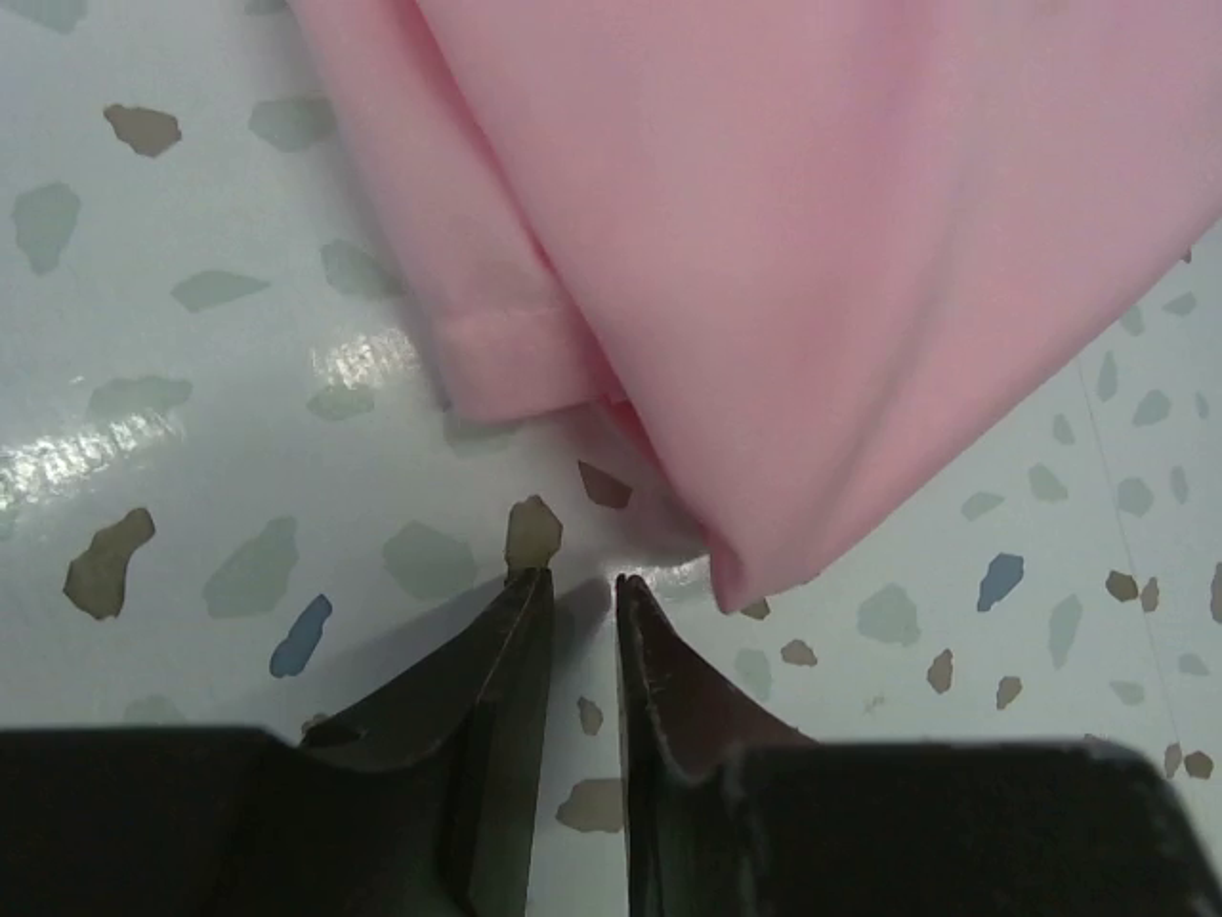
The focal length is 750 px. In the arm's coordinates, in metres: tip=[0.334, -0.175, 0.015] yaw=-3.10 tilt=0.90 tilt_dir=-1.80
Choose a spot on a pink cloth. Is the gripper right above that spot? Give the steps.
Pink cloth: at (821, 228)
Spot straight below the gripper: (572, 582)
Offset right in the image ≈ 0.041 m
Offset up in the image ≈ 0.069 m
Image right, in the arm's axes = (cos(yaw), sin(yaw)) = (cos(-3.10), sin(-3.10)) = (-0.999, -0.042)
Image up, in the arm's axes = (-sin(yaw), cos(yaw)) = (0.042, -0.999)
Move = offset right × image right + offset up × image up = 0.041 × (-0.999, -0.042) + 0.069 × (0.042, -0.999) = (-0.038, -0.071) m
Target = tip + move = (0.334, -0.175) + (-0.038, -0.071) = (0.296, -0.246) m
Distance to move = √((-0.038)² + (-0.071)²) = 0.081 m
Lined up (within 0.02 m)? 0.081 ≥ 0.02, so no
